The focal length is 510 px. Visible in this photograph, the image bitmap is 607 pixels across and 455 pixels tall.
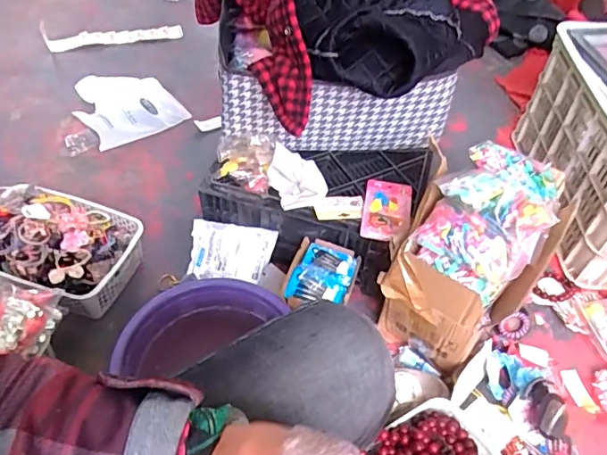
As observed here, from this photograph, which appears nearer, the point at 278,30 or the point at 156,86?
the point at 278,30

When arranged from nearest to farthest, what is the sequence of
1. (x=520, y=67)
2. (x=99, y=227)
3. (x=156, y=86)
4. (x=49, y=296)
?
(x=49, y=296) < (x=99, y=227) < (x=156, y=86) < (x=520, y=67)

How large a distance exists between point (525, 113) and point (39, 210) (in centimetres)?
112.4

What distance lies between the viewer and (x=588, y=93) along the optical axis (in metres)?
0.96

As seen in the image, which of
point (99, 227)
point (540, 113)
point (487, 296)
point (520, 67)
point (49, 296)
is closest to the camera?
point (487, 296)

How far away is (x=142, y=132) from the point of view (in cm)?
126.1

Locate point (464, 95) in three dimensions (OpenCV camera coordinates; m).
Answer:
(0.462, -0.377, 1.450)

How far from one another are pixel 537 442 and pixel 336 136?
0.61 metres

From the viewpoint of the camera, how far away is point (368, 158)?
98.3cm

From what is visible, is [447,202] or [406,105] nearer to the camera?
[447,202]

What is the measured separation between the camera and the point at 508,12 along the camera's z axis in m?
1.61

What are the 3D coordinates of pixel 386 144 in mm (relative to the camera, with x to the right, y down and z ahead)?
(158, -156, 958)

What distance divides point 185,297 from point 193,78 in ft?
2.67

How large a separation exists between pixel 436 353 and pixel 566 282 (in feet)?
1.24

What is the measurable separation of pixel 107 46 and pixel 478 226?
1.38 m

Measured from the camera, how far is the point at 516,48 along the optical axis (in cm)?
156.7

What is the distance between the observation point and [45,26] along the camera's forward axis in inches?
64.45

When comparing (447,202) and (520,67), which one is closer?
(447,202)

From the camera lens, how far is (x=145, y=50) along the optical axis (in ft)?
5.18

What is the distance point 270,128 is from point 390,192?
243 millimetres

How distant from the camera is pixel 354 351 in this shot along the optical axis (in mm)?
400

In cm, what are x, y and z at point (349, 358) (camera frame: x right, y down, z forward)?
(3.6, 10.2, 39.6)

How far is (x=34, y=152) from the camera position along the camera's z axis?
1230 millimetres
